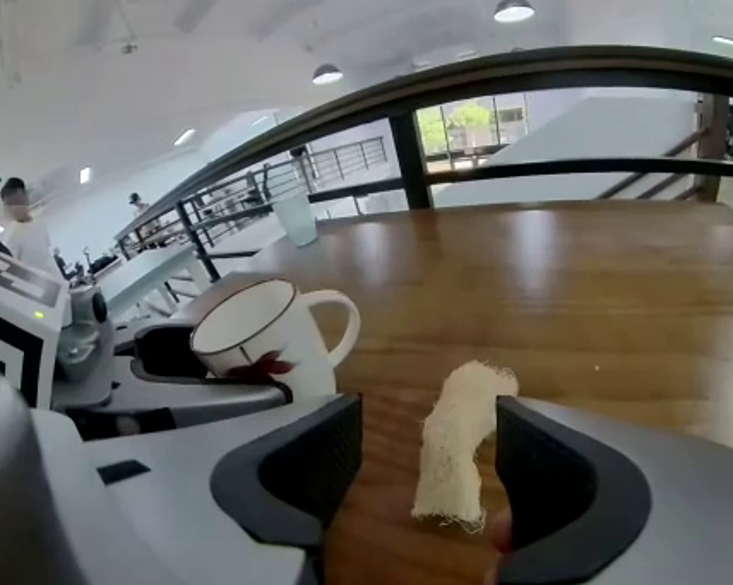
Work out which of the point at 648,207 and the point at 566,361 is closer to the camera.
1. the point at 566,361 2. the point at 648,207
1

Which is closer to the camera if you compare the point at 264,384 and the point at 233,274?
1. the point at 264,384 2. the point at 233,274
1

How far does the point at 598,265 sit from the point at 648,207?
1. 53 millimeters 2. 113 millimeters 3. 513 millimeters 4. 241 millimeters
4

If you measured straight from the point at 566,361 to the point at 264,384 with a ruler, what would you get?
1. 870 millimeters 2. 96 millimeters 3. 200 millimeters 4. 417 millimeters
3

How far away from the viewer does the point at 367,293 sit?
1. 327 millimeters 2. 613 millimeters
1

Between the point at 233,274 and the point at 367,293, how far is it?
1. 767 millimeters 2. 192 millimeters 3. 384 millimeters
3

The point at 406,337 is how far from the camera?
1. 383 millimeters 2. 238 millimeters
2

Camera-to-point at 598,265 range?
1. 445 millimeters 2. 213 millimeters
2

